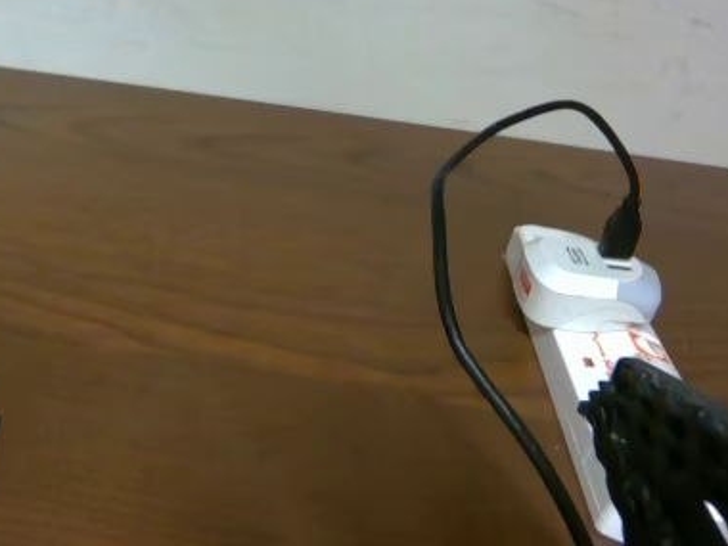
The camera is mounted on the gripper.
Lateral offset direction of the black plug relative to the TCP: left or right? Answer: right
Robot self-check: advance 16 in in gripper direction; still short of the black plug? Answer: nope
